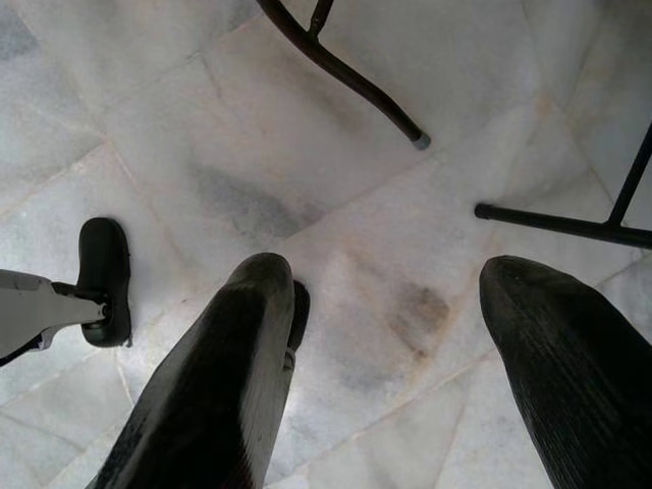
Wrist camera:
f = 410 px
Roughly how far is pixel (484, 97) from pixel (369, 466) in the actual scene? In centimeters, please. Around 62.3 cm.
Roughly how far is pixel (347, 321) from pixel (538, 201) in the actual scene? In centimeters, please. Around 36.4 cm.
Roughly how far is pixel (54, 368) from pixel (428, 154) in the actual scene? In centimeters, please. Around 68.3 cm.
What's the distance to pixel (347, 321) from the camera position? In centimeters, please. Approximately 65.3 cm.
